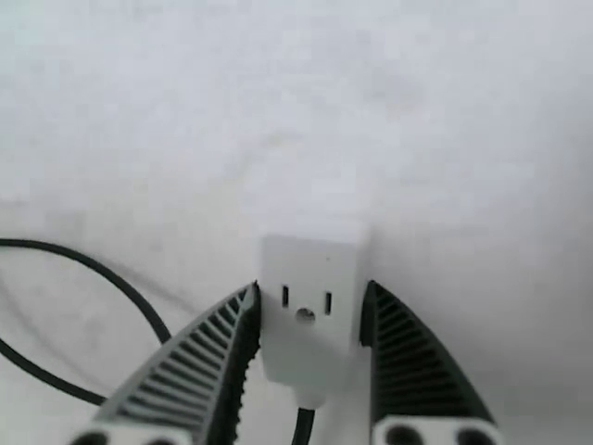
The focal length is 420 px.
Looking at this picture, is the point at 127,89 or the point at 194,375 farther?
the point at 127,89

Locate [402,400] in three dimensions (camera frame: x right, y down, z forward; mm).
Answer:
(24, 37, 86)

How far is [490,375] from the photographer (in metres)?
0.123

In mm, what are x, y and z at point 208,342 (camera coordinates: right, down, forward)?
(-19, 30, 101)

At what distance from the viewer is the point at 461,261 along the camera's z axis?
0.379ft

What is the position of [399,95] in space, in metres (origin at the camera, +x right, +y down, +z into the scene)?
(0.029, -0.031, 0.108)

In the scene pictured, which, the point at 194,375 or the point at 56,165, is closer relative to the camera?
the point at 194,375

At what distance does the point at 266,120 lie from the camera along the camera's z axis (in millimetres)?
114

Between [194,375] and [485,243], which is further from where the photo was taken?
[485,243]

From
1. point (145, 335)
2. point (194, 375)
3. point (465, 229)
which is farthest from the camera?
point (145, 335)

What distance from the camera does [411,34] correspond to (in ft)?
0.340

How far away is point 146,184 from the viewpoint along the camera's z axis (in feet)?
0.413

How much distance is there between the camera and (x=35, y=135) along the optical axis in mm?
129

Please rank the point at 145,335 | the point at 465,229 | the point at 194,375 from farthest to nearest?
the point at 145,335 > the point at 465,229 > the point at 194,375

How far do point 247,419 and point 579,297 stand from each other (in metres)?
0.107

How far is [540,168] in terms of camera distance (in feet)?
0.350

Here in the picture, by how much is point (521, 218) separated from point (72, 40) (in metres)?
0.131

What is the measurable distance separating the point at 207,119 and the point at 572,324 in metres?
0.115

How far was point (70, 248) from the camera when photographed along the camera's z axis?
0.451 feet

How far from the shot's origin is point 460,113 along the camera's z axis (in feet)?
0.345

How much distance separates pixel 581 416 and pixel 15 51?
19.6 cm

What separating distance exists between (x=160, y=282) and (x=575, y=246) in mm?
119

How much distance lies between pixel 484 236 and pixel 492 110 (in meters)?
0.032
